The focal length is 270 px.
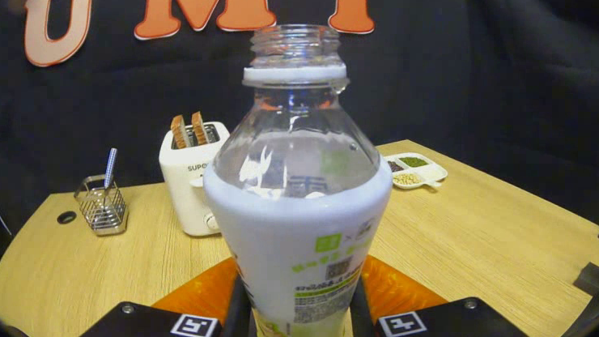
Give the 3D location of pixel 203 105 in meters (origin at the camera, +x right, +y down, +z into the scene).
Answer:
(-0.228, -0.166, 0.582)

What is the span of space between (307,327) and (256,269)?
0.191 ft

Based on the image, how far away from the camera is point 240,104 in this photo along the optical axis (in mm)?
614

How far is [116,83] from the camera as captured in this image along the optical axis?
0.476 meters

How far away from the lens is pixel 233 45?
1.783 ft

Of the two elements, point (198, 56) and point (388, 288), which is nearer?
point (388, 288)

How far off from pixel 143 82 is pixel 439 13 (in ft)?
3.236

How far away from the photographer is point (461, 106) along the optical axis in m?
0.910

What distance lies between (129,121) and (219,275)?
57.9 cm

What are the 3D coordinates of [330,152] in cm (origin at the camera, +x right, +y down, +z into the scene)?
(0.9, -0.5, 7.4)

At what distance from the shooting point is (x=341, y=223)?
0.069m

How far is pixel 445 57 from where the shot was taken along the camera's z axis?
2.599 ft

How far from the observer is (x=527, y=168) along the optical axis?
743 millimetres

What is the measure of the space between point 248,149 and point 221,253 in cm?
34.0

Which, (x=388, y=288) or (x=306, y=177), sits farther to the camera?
(x=388, y=288)

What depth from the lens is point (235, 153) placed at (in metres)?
0.077

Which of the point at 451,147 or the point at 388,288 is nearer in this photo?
the point at 388,288
